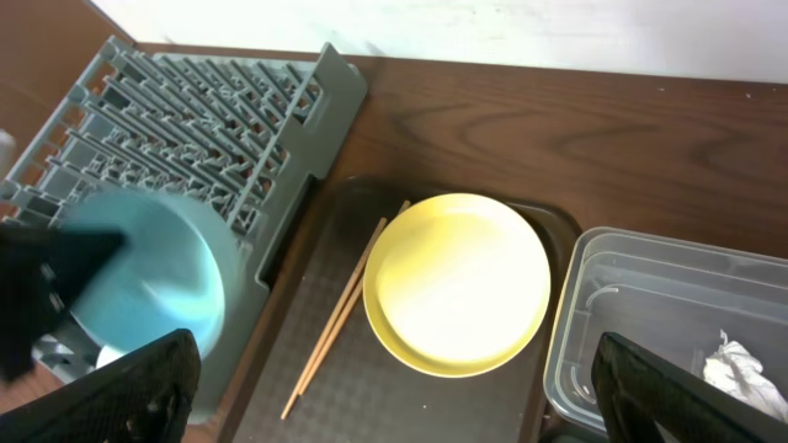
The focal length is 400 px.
### If the gripper moves 7.1 cm in the direction it points, is it still short of the white tissue located at (x=731, y=371), or not?
Yes.

### How do I reposition the tool tip sideways and up or down so it's aimed at the white tissue located at (x=731, y=371)?
Right by 25.2 cm; down by 15.2 cm.

### How far is the bowl located at (x=458, y=268) from where the fingertips are?
32.7 cm.

